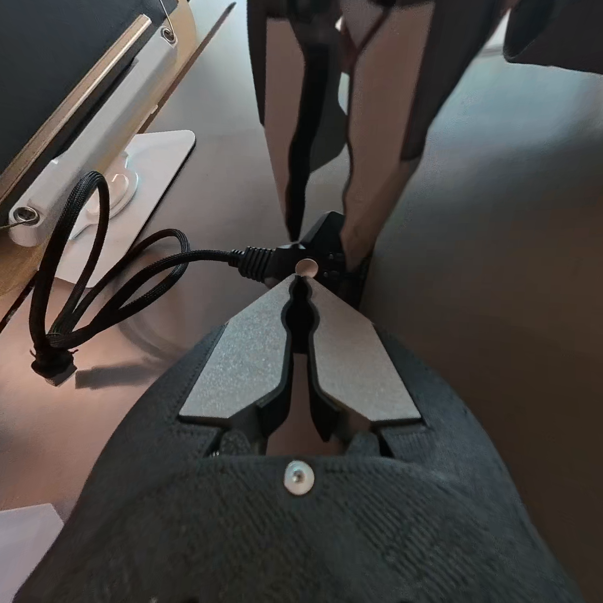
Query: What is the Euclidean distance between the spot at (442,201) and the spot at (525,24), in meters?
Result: Close to 0.090 meters.
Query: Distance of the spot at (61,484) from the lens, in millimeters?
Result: 184 millimeters from the camera.
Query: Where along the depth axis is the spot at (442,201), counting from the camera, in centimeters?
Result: It's roughly 17.6 centimeters from the lens.
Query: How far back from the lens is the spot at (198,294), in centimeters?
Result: 21.5 centimeters from the camera.
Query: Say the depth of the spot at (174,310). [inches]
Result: I'd say 8.5 inches.
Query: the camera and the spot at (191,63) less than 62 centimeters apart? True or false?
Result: true
